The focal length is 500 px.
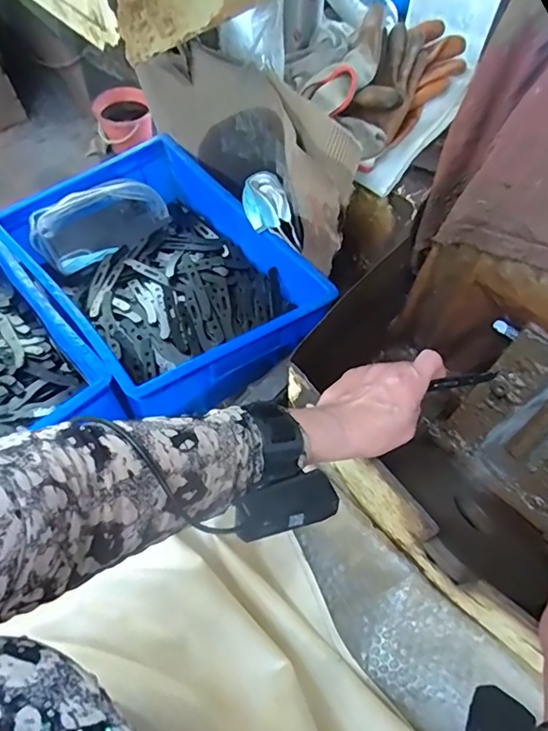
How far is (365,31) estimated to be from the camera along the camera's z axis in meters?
0.608

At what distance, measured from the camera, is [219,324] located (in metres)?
0.724

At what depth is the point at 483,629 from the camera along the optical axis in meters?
0.481

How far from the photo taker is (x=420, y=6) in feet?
2.130

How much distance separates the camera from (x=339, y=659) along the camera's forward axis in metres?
0.500

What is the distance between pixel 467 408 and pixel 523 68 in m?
0.353

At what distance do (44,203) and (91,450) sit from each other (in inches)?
23.74

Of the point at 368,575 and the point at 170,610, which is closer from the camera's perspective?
the point at 170,610

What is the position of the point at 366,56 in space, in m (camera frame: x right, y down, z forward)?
(0.108, -0.363, 0.579)

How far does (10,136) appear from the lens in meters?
2.045

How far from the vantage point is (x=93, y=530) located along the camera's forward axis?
0.904 feet

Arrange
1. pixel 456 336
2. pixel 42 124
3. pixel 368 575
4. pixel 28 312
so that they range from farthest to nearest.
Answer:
1. pixel 42 124
2. pixel 28 312
3. pixel 456 336
4. pixel 368 575

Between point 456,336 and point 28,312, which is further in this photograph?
point 28,312

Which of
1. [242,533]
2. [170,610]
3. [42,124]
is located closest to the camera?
[242,533]

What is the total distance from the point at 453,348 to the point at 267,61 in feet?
1.376

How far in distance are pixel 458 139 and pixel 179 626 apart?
569mm

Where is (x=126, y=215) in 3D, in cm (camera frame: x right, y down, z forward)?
(-24.0, -24.4, 80.7)

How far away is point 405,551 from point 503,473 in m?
0.165

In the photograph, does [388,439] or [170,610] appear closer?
[388,439]

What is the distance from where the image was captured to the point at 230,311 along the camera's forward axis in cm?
73.6

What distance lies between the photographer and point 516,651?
46.1cm

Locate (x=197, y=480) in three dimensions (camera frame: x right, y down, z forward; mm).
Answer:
(-48, 73, 316)

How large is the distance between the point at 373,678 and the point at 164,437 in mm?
372
